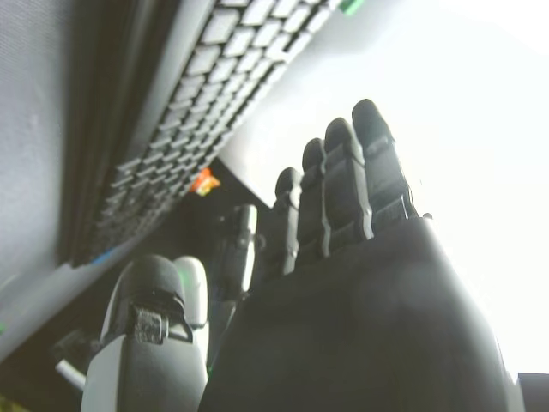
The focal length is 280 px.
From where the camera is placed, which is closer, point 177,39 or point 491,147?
point 177,39

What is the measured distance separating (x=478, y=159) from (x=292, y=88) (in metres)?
0.337

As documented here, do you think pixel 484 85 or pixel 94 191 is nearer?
pixel 94 191

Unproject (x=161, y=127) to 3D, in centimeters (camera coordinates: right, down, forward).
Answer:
(-8.4, -5.8, 17.9)

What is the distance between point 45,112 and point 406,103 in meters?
0.458

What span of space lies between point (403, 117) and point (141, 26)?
442 mm

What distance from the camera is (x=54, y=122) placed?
13.6 centimetres

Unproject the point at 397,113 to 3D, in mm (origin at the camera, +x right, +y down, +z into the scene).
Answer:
(171, -174, 466)

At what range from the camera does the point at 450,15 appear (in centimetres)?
36.8

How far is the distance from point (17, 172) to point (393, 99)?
468 millimetres

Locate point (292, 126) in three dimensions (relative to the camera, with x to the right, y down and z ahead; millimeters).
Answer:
(-3, -184, 560)

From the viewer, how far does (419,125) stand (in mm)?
462

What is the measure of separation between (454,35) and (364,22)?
0.405 ft

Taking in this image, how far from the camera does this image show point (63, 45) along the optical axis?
0.341 ft

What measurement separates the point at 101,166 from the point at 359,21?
1.329 ft

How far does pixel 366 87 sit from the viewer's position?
1.514 ft

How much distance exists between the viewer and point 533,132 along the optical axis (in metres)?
0.406

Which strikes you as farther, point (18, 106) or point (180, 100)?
point (180, 100)

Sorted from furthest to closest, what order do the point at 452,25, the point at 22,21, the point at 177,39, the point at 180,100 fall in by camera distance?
1. the point at 452,25
2. the point at 180,100
3. the point at 177,39
4. the point at 22,21

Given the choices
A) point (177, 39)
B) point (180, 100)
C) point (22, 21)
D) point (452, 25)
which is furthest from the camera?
point (452, 25)

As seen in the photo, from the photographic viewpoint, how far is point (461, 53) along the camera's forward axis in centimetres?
38.8

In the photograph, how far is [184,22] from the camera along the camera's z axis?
0.362 ft

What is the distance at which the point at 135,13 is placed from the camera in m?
0.100
